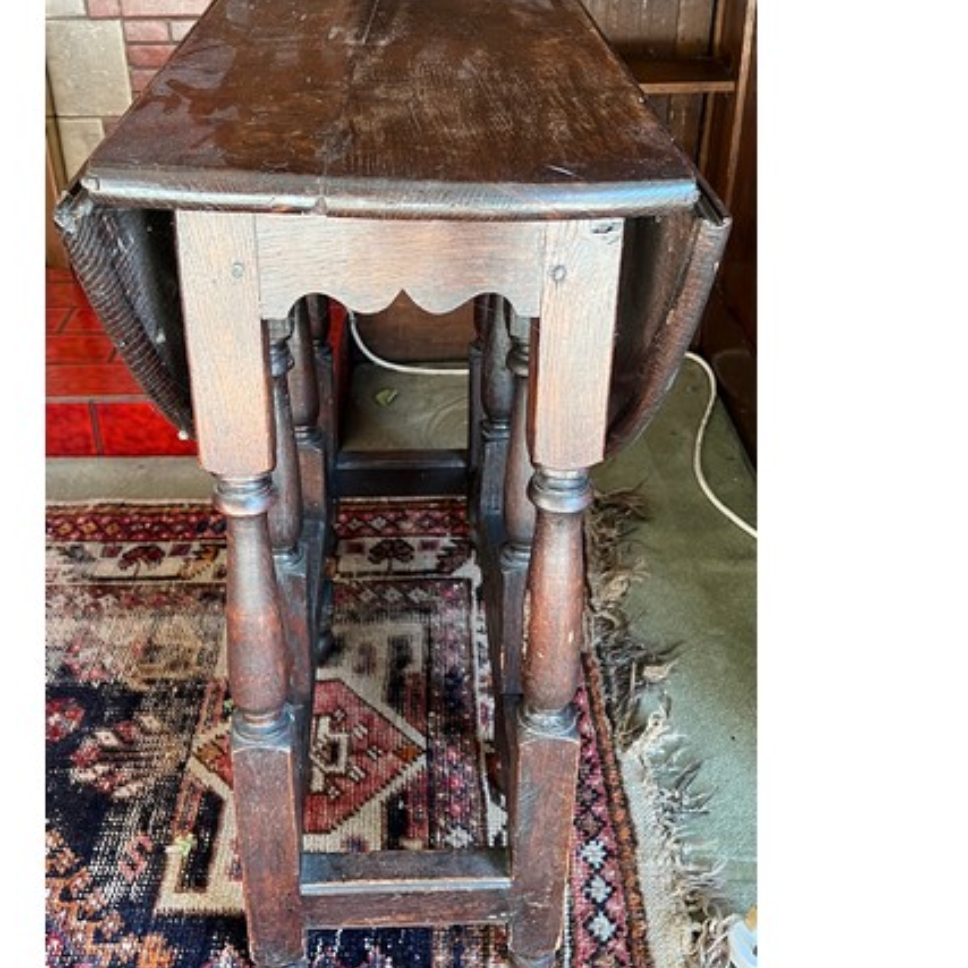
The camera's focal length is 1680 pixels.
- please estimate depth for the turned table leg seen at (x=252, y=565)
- Roughly 138 cm.
